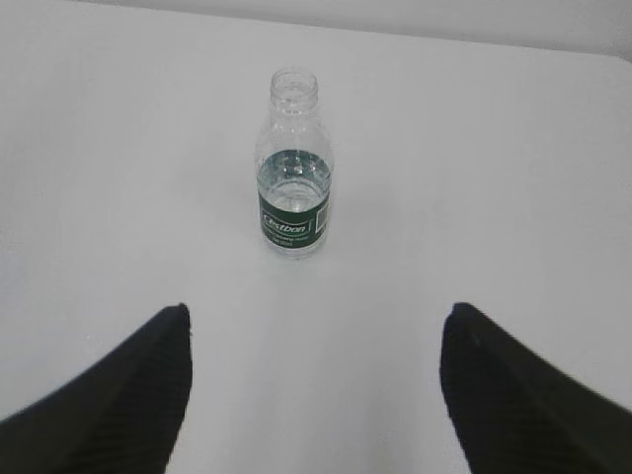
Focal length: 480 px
Please tell me the depth of the spot at [602, 150] as seen from the camera.

roughly 51.0 cm

Is it more than 80 cm from the camera to the bottle?

no

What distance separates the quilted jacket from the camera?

no quilted jacket in this image

At what distance from the camera does the spot at [24, 243] appear?

roughly 42.3 cm

